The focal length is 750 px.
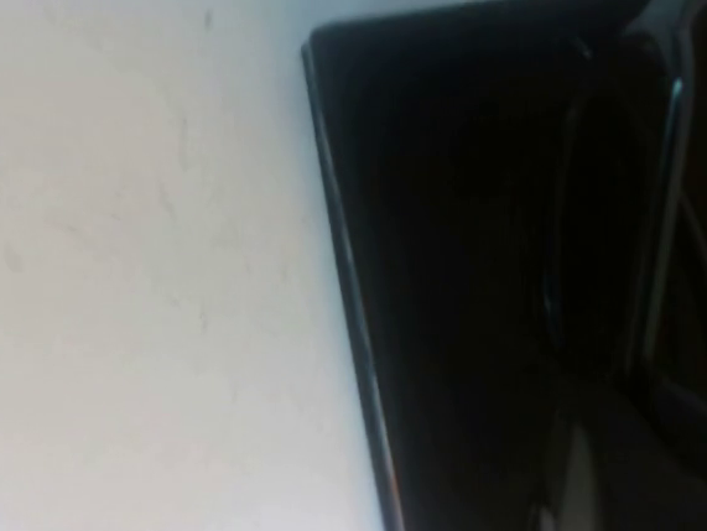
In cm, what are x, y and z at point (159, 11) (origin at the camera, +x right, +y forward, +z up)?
(-4.6, 18.0, 6.0)

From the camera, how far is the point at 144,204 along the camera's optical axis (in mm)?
186

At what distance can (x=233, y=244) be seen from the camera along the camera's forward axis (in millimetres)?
188

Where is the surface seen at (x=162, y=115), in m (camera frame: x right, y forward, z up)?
(-0.046, 0.183, 0.036)

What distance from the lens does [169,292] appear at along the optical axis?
0.619ft

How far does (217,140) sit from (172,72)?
0.019 m

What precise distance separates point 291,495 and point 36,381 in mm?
72

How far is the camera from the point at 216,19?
0.181 metres

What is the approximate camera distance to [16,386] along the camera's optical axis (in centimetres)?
19.0

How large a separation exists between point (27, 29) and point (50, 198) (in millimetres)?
40

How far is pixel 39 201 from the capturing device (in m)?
0.185

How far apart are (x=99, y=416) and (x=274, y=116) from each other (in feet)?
0.290

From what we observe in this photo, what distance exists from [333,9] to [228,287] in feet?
0.238

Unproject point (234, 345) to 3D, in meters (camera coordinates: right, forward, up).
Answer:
(-0.030, 0.190, -0.021)

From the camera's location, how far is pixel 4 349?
0.189 metres

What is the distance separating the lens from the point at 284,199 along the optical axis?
0.611ft

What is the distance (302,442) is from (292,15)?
0.348 ft

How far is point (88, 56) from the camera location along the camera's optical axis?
181mm
